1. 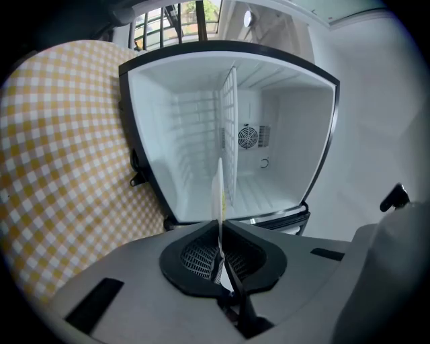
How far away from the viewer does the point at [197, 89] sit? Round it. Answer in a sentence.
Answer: Looking through the camera, the point at [197, 89] is about 27 centimeters away.
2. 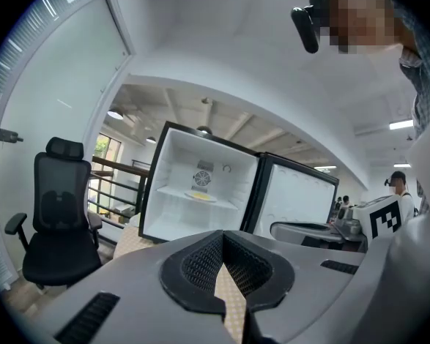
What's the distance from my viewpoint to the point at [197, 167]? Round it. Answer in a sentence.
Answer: The point at [197, 167] is at a depth of 60 centimeters.
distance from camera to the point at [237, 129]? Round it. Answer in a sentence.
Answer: Looking through the camera, the point at [237, 129] is about 411 centimeters away.
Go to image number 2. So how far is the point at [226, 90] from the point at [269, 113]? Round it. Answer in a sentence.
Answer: Going straight from the point at [226, 90] to the point at [269, 113] covers 67 centimeters.
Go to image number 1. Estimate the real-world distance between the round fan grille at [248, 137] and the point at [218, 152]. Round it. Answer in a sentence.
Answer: Going straight from the round fan grille at [248, 137] to the point at [218, 152] covers 13 centimeters.
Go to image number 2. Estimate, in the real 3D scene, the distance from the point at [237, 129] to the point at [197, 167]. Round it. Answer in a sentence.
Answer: The straight-line distance between the point at [237, 129] and the point at [197, 167] is 398 centimeters.
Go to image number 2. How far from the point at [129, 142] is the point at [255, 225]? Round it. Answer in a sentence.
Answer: The distance of the point at [255, 225] from the point at [129, 142] is about 519 centimeters.
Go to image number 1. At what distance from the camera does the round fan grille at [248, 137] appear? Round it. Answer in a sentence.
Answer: The estimated depth of the round fan grille at [248, 137] from the camera is 37 centimeters.
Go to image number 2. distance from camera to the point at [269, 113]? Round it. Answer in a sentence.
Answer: From the look of it, the point at [269, 113] is 138 centimeters from the camera.
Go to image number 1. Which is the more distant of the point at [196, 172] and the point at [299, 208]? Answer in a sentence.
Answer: Seen from the camera, of the point at [196, 172] and the point at [299, 208] the further one is the point at [196, 172].
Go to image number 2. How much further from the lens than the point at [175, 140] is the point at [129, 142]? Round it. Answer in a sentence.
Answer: Relative to the point at [175, 140], the point at [129, 142] is further back by 336 centimeters.
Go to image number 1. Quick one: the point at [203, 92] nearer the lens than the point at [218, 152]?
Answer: yes
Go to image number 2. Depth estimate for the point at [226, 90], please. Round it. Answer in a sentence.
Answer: From the lens, the point at [226, 90] is about 125 centimeters away.
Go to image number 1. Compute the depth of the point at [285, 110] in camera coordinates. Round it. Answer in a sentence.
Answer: From the lens, the point at [285, 110] is about 28 centimeters away.
